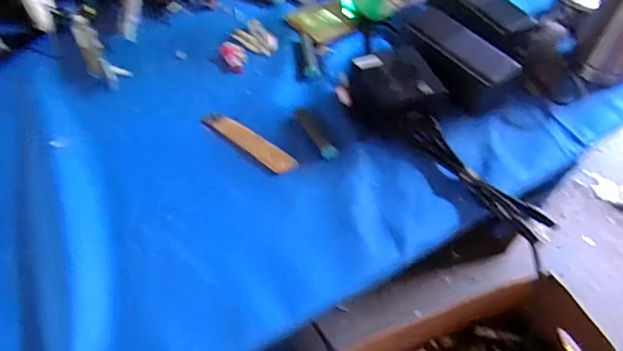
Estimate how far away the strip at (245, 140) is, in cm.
48.2
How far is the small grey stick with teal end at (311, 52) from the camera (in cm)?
56.6
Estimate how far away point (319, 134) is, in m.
0.494
